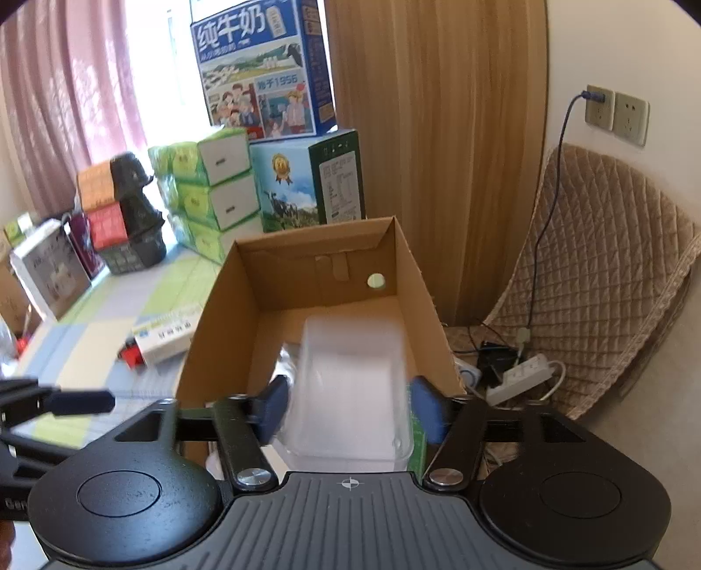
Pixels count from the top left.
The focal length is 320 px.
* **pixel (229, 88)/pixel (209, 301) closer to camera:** pixel (209, 301)
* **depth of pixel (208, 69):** 442 millimetres
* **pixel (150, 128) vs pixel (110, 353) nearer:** pixel (110, 353)
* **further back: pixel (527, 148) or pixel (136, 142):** pixel (136, 142)
